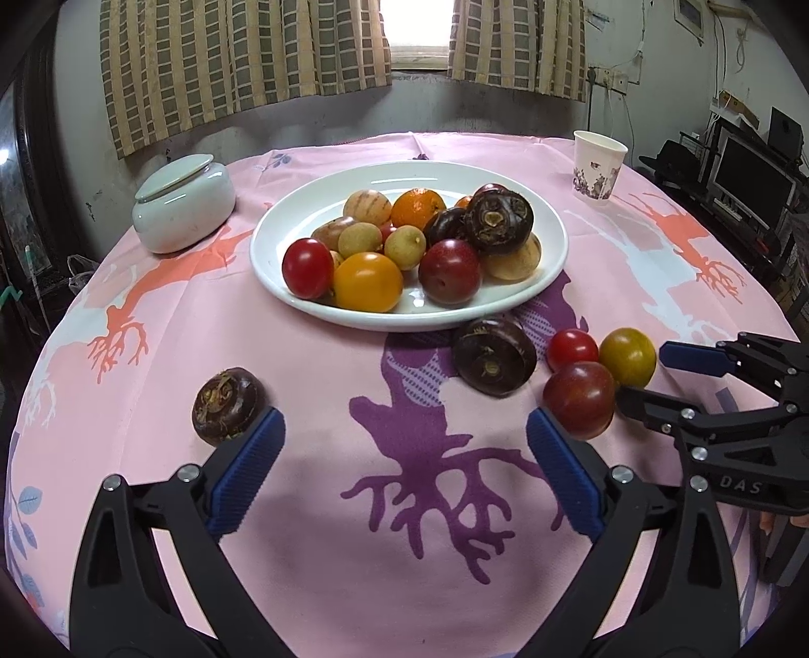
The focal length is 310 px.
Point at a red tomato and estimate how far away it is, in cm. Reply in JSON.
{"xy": [307, 268], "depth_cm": 15.2}
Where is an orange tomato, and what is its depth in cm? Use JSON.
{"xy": [368, 281], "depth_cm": 16.8}
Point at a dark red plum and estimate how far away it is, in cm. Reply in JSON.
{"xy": [449, 272], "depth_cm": 17.4}
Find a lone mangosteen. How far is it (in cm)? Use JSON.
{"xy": [229, 406], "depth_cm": 13.1}
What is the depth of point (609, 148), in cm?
25.6
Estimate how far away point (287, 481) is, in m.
0.127
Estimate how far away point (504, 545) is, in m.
0.104
